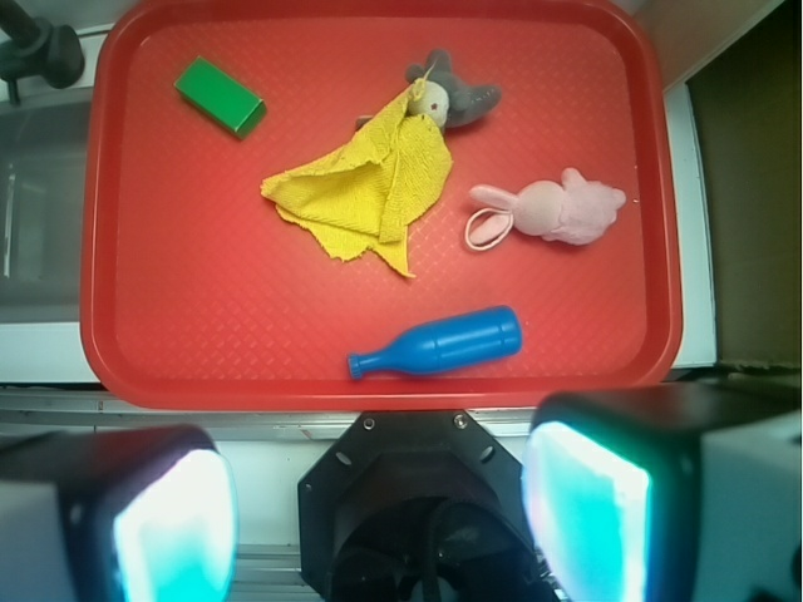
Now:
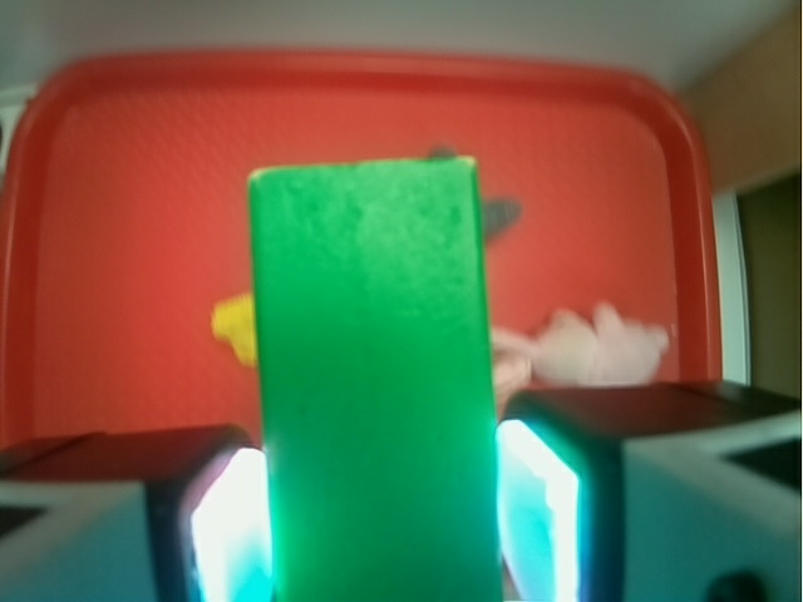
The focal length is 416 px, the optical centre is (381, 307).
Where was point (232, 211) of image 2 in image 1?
[274, 108]
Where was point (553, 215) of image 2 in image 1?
[530, 107]
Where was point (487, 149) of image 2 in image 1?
[475, 58]
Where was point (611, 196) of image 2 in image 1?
[578, 93]
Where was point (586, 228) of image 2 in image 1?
[558, 118]
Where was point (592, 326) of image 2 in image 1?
[561, 184]
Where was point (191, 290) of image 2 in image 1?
[243, 169]
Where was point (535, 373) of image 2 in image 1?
[515, 223]
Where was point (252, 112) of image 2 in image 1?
[288, 34]
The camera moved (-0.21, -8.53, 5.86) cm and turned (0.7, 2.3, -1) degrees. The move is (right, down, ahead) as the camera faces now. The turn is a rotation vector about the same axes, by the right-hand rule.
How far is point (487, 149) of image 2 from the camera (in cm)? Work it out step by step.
Match in image 1: (475, 58)
Lens distortion: too large to triangulate
Depth ≈ 23.9 cm
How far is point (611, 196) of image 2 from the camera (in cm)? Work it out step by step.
Match in image 1: (578, 93)
Lens distortion: too large to triangulate
Depth ≈ 24.3 cm
